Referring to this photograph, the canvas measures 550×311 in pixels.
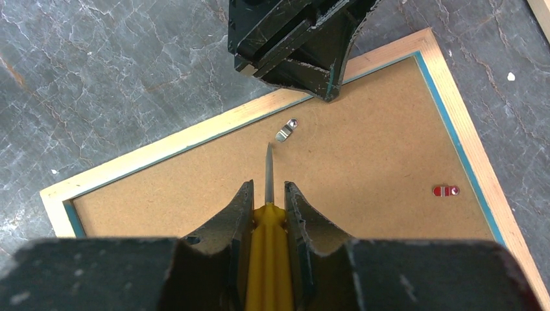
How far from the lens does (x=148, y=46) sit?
24.1 centimetres

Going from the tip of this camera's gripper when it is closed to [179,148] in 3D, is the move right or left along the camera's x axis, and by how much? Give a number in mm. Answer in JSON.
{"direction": "left", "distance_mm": 72}

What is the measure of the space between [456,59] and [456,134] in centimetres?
7.0

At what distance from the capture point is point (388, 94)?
0.748ft

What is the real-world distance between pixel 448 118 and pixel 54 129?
0.328 m

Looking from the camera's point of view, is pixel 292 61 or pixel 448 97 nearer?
pixel 292 61

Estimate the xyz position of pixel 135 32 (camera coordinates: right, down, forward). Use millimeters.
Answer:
(-120, -108, 241)

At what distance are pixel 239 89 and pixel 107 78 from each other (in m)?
0.115

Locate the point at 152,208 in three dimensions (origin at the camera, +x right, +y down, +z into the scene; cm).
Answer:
(-9.9, 4.2, 22.8)

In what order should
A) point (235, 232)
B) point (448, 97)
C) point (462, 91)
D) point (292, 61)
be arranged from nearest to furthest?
point (235, 232), point (292, 61), point (448, 97), point (462, 91)

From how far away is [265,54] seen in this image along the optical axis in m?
0.151

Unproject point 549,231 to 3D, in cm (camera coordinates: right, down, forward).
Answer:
(23.1, 6.3, 23.3)

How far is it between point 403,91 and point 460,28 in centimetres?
7.9

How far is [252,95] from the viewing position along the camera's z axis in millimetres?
239

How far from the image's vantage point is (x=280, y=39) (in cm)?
14.4

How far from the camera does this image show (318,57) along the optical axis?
0.577 feet

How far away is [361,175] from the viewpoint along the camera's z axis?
0.227 metres

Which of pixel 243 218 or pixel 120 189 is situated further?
pixel 120 189

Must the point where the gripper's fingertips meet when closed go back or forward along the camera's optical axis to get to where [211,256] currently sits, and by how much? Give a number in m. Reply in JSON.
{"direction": "back", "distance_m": 0.108}

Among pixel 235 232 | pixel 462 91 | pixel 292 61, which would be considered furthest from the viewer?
pixel 462 91

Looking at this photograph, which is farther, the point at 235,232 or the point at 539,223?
the point at 539,223

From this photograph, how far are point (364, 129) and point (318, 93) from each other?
0.051 meters

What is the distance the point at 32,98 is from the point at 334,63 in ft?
0.841

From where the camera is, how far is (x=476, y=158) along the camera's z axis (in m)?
0.217

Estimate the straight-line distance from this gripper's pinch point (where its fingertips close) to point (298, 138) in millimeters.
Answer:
87

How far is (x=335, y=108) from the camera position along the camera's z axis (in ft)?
0.748

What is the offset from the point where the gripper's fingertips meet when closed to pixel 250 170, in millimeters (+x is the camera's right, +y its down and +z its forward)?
(-17, -6, 78)
